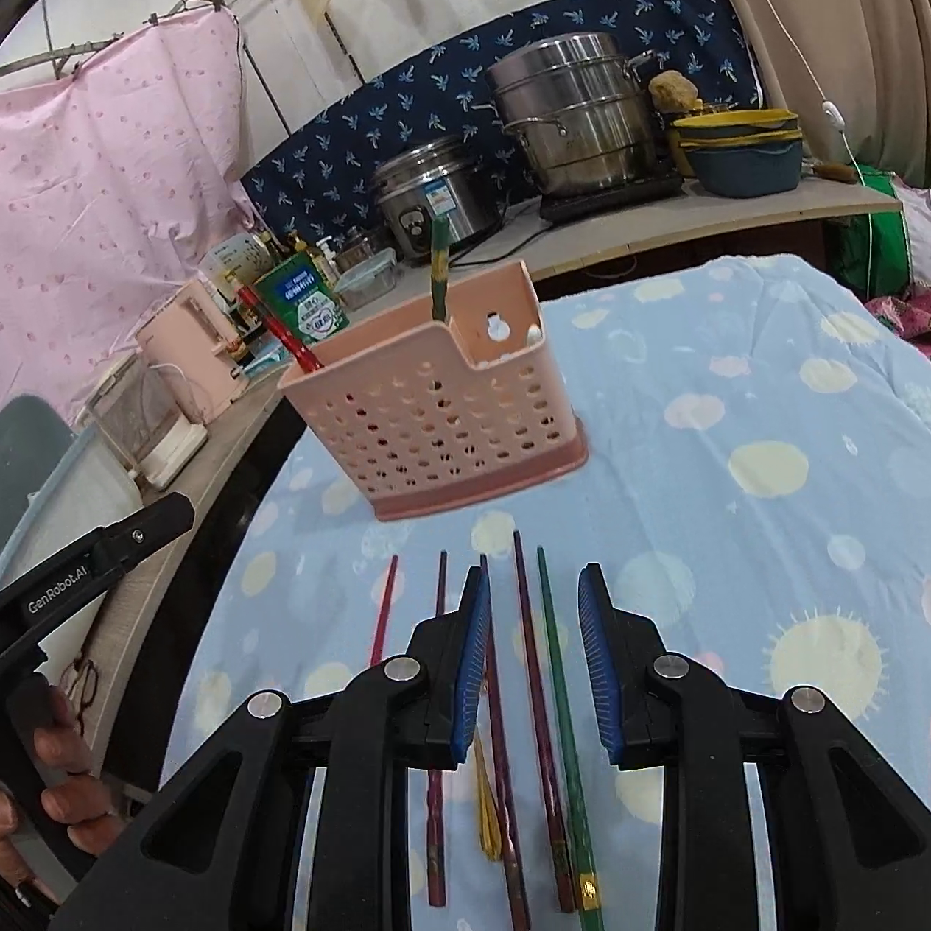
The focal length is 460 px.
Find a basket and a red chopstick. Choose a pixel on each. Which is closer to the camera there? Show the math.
Basket: pixel (437, 417), depth ≈ 29.7 cm
Red chopstick: pixel (551, 792), depth ≈ 18.2 cm
Depths: 18.2 < 29.7
Closer: red chopstick
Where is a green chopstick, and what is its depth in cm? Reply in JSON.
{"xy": [580, 829], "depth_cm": 16.3}
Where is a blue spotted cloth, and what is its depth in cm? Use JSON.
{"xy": [784, 490], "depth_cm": 25.4}
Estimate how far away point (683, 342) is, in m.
0.409
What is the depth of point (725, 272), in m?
0.488
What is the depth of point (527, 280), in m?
0.282
